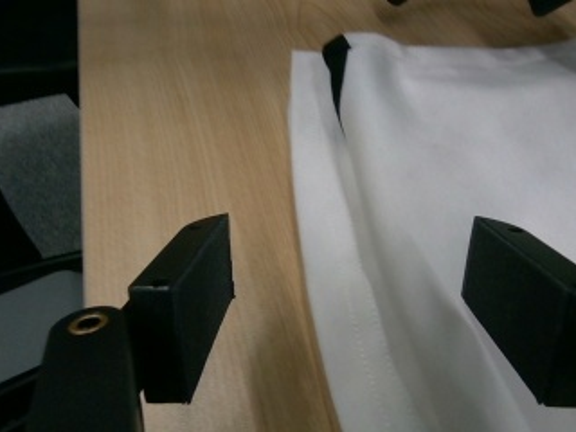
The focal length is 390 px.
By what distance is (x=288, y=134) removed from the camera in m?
0.17

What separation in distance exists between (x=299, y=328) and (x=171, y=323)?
61 millimetres

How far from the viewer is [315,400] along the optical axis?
0.11 meters

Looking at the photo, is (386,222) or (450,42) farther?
(450,42)

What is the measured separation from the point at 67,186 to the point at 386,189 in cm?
111.3

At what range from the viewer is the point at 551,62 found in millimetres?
182

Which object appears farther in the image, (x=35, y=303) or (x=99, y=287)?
(x=35, y=303)

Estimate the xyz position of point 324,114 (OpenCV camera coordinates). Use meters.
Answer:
(0.016, -0.043, 0.163)

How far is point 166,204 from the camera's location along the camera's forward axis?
15.2 cm

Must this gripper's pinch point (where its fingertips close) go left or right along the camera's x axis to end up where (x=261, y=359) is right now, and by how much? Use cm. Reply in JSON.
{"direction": "left", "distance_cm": 2.4}

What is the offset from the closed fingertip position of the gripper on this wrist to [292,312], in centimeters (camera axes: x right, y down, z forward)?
(-1.4, 2.2, 1.4)

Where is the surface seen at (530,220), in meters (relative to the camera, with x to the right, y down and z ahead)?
(0.088, 0.002, 0.136)

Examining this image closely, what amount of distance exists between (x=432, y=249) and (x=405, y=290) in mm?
19

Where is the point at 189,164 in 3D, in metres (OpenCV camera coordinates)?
(-0.040, -0.021, 0.162)

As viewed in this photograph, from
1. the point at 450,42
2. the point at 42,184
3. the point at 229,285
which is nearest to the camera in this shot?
the point at 229,285

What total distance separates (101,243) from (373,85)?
0.12 metres

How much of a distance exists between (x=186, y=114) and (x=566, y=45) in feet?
0.62

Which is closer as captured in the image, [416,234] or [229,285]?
[229,285]

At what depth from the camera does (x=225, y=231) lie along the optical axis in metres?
0.10

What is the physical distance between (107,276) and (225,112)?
85mm

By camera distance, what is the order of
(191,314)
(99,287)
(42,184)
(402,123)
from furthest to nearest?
(42,184) → (402,123) → (99,287) → (191,314)

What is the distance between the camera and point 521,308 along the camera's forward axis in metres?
0.07

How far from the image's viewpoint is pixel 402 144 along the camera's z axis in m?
0.15

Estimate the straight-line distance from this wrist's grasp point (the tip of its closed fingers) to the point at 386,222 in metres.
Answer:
0.03

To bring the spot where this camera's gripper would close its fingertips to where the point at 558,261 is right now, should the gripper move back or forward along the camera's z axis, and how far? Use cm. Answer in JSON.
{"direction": "back", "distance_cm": 4.1}

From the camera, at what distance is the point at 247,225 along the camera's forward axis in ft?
0.47

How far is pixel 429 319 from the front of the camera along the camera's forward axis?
0.392 ft
